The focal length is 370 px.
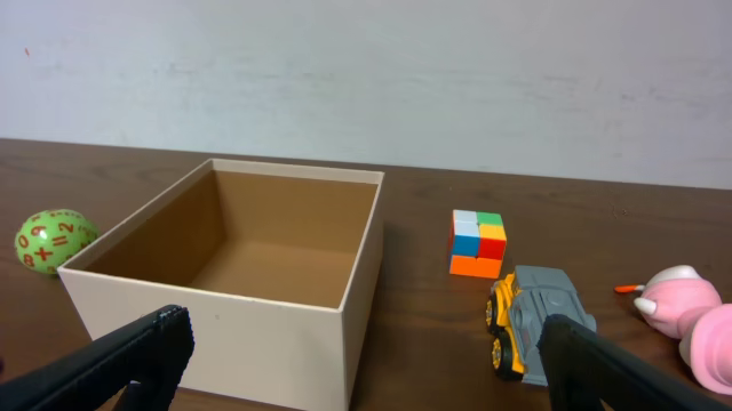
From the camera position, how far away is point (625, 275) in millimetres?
378

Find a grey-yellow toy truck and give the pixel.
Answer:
(536, 314)

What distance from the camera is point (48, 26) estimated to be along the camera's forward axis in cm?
60.5

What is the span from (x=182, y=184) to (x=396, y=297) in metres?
0.223

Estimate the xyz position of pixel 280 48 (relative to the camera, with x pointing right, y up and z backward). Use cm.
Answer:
(-12.1, 23.1, -54.8)

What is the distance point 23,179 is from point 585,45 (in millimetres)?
837

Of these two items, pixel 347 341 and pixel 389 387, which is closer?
pixel 347 341

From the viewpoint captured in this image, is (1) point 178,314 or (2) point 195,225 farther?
(2) point 195,225

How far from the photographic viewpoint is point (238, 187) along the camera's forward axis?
0.392 meters

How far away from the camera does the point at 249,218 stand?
41.1cm

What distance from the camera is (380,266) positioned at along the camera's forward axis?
15.40 inches

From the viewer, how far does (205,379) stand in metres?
0.256

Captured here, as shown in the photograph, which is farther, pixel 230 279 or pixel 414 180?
pixel 414 180

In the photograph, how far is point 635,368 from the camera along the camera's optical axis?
0.220 ft

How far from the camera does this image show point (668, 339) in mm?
307

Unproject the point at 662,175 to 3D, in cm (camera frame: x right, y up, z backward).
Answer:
(44.2, 4.2, -54.1)

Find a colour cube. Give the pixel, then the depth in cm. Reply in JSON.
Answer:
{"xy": [478, 242], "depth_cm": 35.7}

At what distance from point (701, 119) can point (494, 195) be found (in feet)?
0.940

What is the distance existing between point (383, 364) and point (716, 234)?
0.447 m
